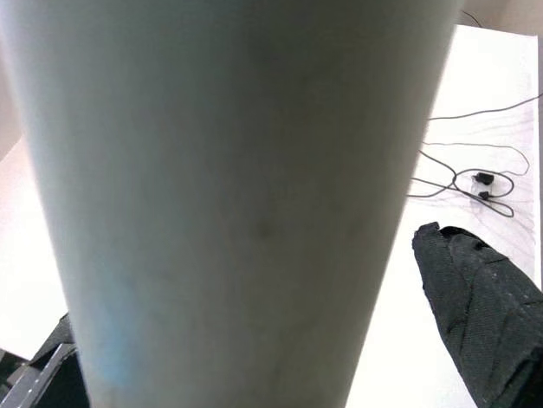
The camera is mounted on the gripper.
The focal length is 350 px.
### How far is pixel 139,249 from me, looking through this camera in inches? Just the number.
2.1

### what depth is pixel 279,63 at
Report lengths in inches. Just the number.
1.7

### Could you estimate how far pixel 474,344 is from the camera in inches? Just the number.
2.8

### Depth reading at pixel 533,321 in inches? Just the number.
2.4

